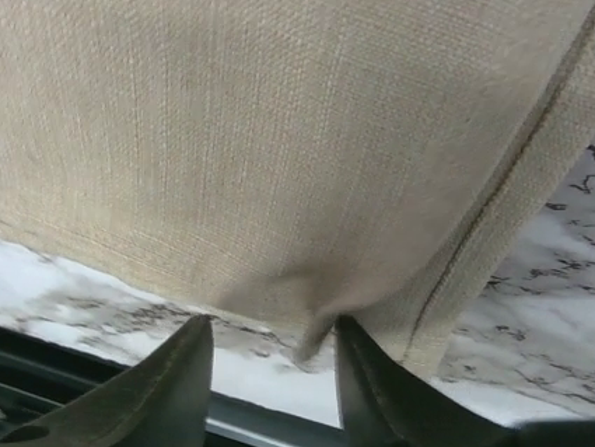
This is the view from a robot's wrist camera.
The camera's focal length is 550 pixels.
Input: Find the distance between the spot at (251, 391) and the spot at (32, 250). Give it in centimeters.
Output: ~9.2 centimeters.
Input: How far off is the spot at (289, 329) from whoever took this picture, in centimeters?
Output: ~16.9 centimeters.
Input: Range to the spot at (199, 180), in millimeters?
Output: ~138 millimeters.
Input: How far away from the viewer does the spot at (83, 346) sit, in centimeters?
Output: ~21.9 centimeters.
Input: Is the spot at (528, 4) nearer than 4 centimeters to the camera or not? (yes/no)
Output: No.
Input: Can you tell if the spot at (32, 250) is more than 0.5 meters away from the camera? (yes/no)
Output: No.
